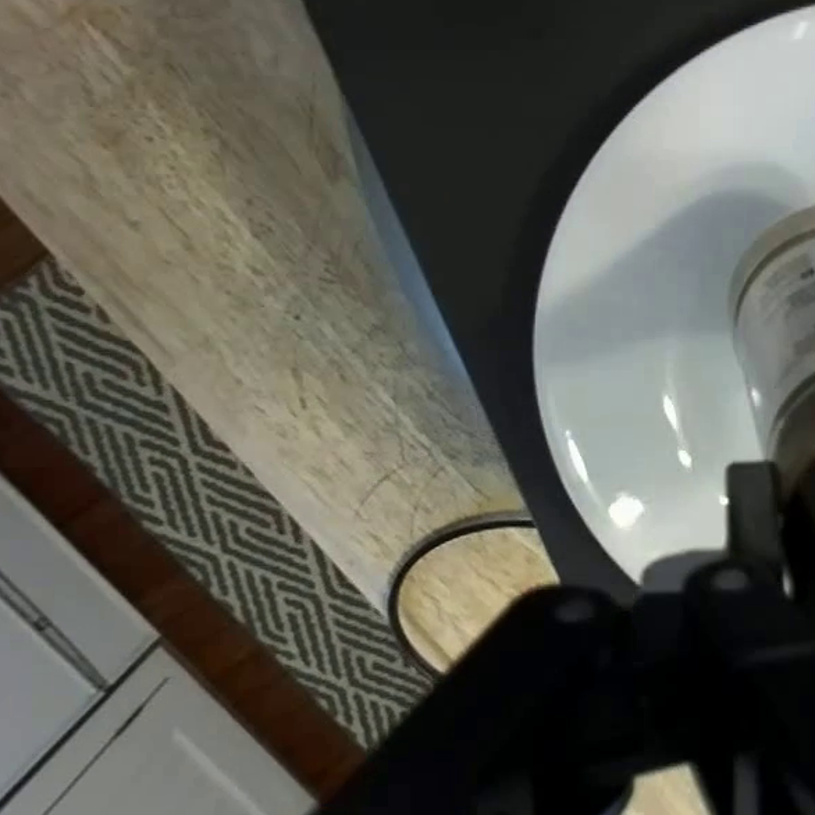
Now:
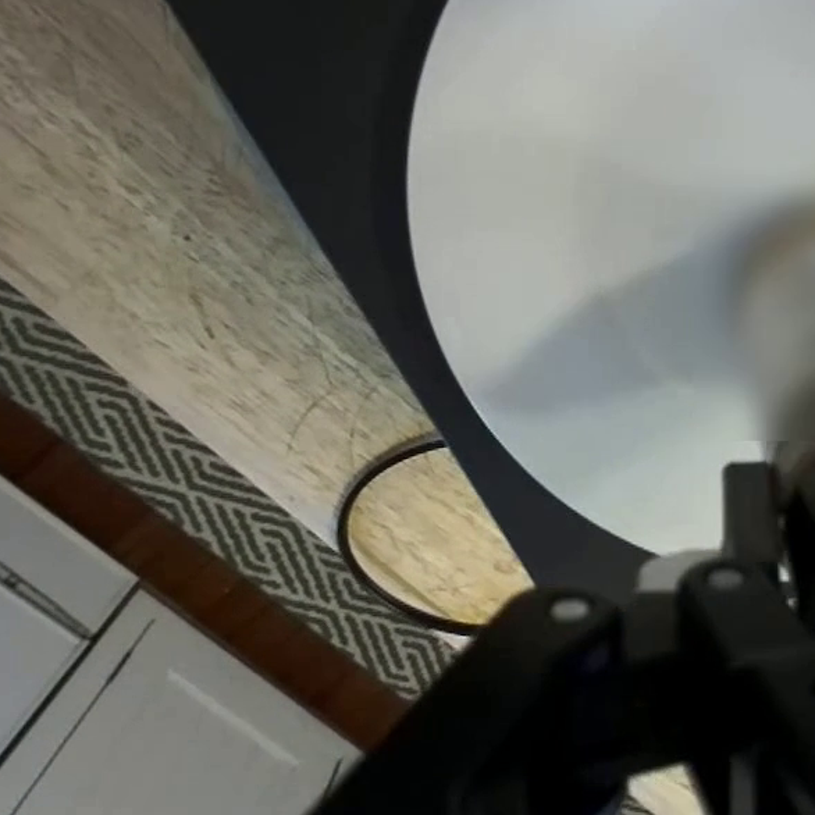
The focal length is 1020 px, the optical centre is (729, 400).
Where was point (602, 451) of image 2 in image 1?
[666, 536]
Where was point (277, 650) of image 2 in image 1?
[282, 722]
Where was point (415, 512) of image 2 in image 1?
[463, 587]
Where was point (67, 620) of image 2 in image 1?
[87, 669]
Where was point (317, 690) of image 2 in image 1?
[315, 768]
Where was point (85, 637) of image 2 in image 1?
[101, 688]
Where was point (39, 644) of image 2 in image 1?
[56, 689]
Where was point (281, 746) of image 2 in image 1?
out of view
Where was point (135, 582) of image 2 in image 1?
[156, 638]
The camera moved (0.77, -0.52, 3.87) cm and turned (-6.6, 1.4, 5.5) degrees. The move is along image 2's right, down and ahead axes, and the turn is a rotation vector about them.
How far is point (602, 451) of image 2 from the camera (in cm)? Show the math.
Same point in image 1: (666, 536)
Lens distortion: small
Corrected for the turn = (666, 536) rotated by (6.6, -1.4, -5.5) degrees = (649, 425)
Shift in x = 649 - 602 = 47 px
Pixels from centre = 649 - 729 = -80 px
Depth = (focal length × move right - pixels from centre × move ahead) / shift = (1020 × 0.77 - (-80) × 3.87) / 47 = (785.4 - (-309.6)) / 47 = 1095 / 47 = 23.3 cm
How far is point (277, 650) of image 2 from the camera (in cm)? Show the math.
Same point in image 1: (282, 722)
Lens distortion: small
Corrected for the turn = (282, 722) rotated by (6.6, -1.4, -5.5) degrees = (293, 641)
Shift in x = 293 - 277 = 16 px
Pixels from centre = 293 - 729 = -436 px
Depth = (focal length × move right - pixels from centre × move ahead) / shift = (1020 × 0.77 - (-436) × 3.87) / 16 = (785.4 - (-1687.32)) / 16 = 2472.72 / 16 = 154.5 cm
